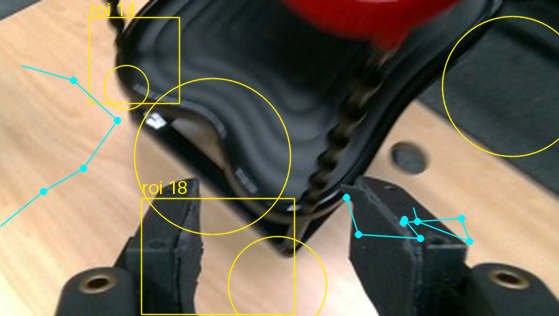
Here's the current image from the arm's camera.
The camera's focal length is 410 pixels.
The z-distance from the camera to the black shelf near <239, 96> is 35.9 centimetres.
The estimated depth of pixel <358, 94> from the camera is 23.2 centimetres.
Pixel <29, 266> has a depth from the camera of 38.8 centimetres.
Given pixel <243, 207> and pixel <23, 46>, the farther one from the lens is pixel <23, 46>.
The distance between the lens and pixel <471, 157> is 54.2 centimetres.
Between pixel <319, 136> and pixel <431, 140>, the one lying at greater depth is pixel <431, 140>.
